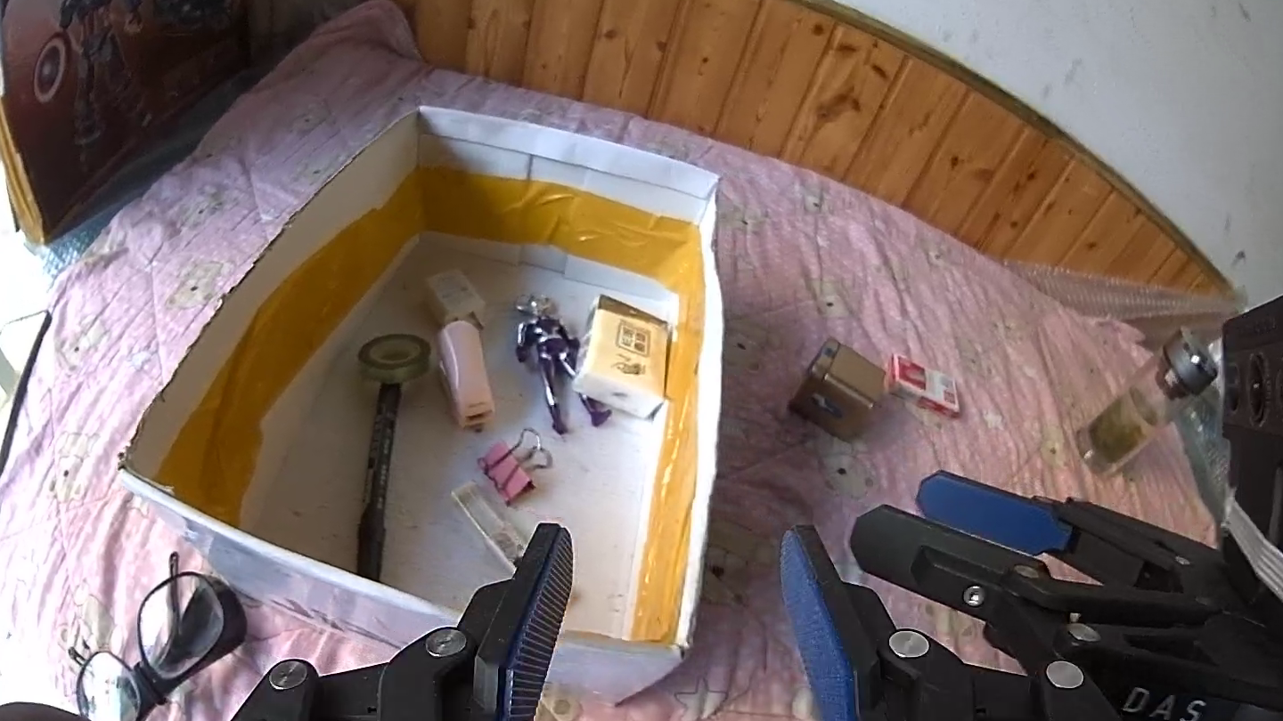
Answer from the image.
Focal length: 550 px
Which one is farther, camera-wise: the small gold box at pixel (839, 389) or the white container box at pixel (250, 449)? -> the small gold box
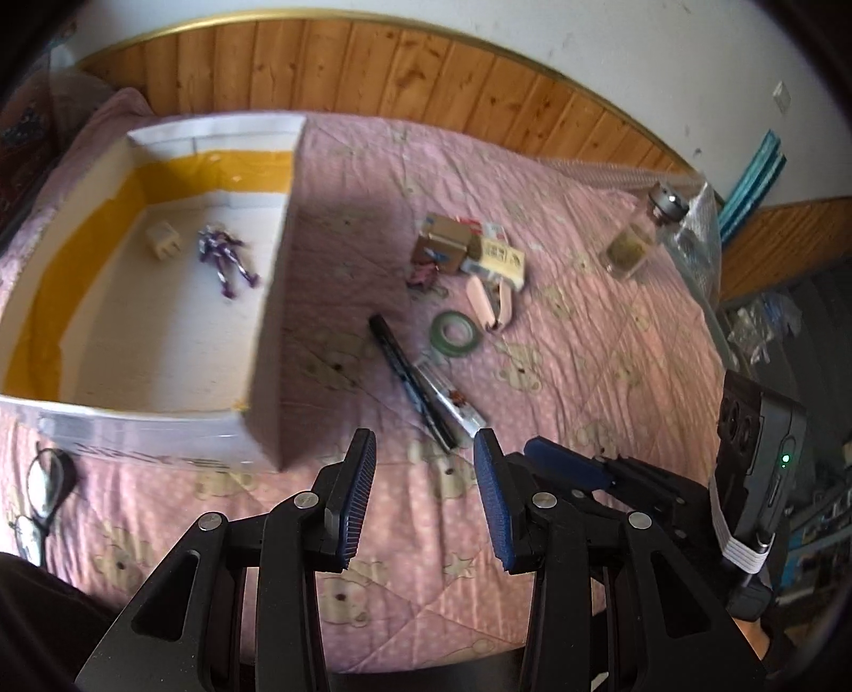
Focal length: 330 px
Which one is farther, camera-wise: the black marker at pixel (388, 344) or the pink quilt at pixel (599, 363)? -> the pink quilt
